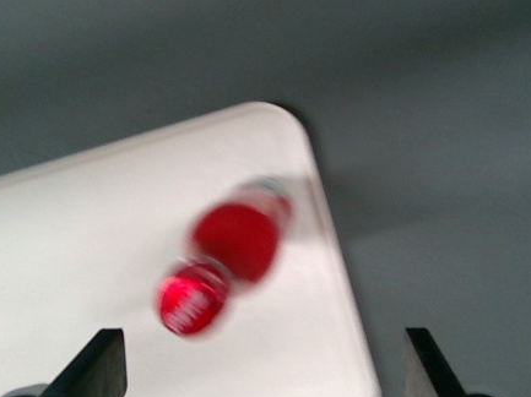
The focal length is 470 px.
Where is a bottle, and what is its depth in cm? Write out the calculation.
Pixel: (232, 241)
Opposite edges: (194, 223), (250, 285)
Apparent size = √((250 − 194)² + (285 − 223)²) = 84 px
Actual size ≈ 4.5 cm
Distance = focal length × actual size ÷ apparent size = 470 × 4.5 ÷ 84 = 25.2 cm
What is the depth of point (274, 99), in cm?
34.6
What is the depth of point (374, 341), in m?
0.365
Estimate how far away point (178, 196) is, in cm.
35.7
